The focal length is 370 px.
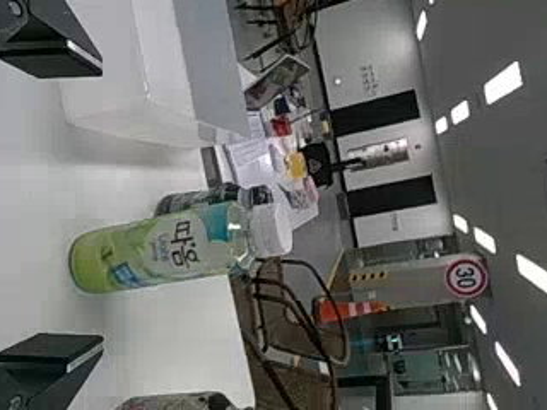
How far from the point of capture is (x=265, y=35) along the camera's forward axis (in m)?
4.370

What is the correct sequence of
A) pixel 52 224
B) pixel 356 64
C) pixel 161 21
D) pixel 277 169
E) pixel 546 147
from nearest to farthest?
pixel 52 224 < pixel 161 21 < pixel 277 169 < pixel 546 147 < pixel 356 64

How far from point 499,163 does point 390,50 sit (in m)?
3.390

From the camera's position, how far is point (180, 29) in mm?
579

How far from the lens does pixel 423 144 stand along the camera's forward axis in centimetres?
682.7

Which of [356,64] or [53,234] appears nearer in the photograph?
[53,234]

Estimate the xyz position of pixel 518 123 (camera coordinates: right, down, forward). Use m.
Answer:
(2.483, -0.824, 3.689)

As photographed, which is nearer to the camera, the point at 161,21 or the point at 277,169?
the point at 161,21

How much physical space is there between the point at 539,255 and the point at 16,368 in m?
4.525

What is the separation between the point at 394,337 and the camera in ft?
22.752

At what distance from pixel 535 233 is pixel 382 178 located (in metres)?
3.584

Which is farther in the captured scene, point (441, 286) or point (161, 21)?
point (441, 286)

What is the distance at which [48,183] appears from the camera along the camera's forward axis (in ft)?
0.999

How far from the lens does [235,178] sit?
3.201 ft

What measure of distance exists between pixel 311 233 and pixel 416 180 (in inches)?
124.49

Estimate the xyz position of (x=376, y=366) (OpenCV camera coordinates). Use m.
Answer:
(1.939, 3.031, 6.912)

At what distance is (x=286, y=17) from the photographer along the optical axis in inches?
148.13

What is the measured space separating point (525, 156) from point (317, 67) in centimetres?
437.6

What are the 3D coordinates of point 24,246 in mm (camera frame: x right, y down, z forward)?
(-183, 31, 273)

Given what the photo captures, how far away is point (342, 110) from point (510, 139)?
3608 millimetres

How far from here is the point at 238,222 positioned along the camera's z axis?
0.890 feet

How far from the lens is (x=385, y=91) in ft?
22.345

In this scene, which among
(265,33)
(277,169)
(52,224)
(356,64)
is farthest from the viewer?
(356,64)
